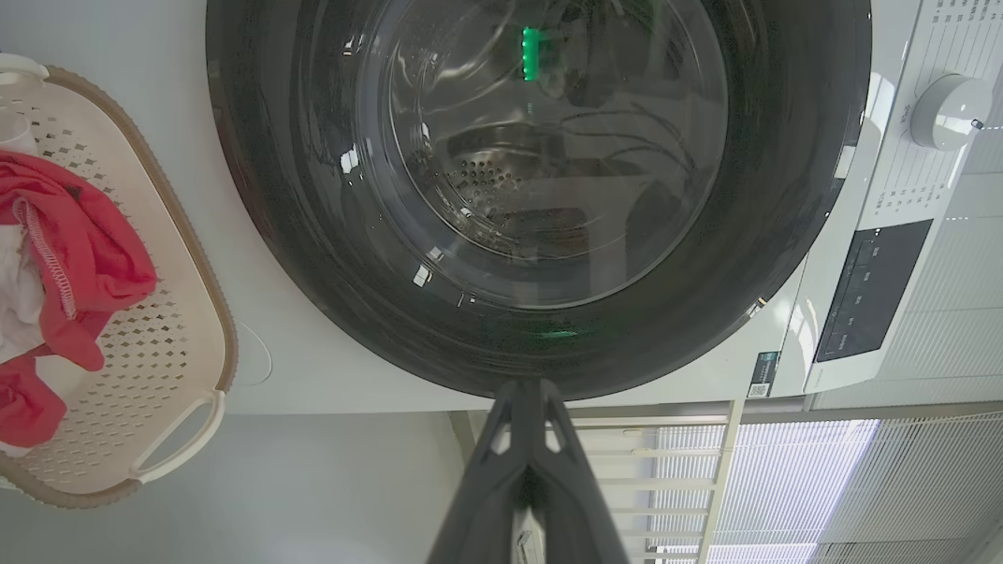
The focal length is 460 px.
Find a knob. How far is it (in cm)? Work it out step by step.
Pixel: (952, 107)
Edge pixels: (941, 149), (960, 75)
Apparent size = √((960 − 941)² + (149 − 75)²) = 76 px
Actual size ≈ 5.5 cm
Distance = focal length × actual size / apparent size = 460 × 5.5 / 76 = 33.3 cm
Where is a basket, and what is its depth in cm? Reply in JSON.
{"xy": [167, 340], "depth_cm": 44.2}
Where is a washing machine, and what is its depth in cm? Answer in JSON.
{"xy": [532, 184], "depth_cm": 42.0}
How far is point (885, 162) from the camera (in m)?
0.37
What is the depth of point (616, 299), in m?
0.43
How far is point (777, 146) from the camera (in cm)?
33.6
